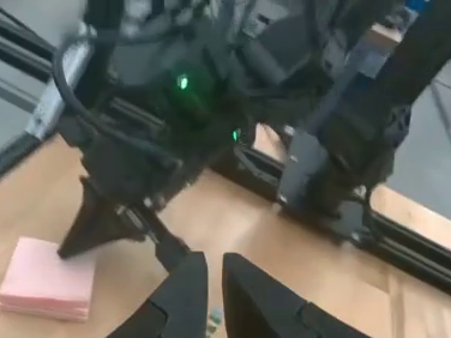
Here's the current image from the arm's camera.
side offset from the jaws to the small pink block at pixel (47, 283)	Left by 12 cm.
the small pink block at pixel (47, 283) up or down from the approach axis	Down.
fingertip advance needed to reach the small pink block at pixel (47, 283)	20 cm.
